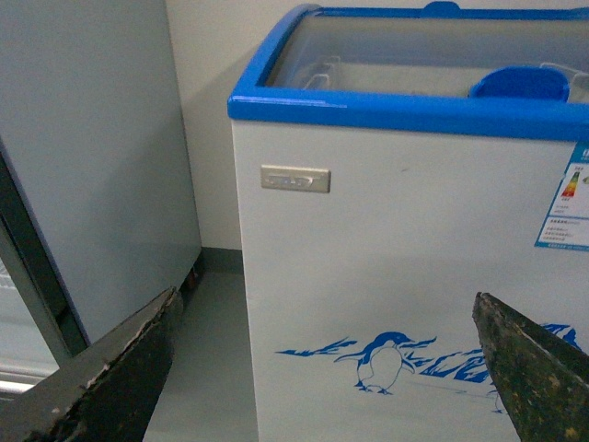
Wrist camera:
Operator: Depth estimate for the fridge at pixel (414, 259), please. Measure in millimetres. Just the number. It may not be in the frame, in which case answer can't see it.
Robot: 397
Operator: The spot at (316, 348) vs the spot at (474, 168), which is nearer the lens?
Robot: spot at (474, 168)
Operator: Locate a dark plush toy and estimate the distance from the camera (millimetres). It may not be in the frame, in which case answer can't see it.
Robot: can't see it
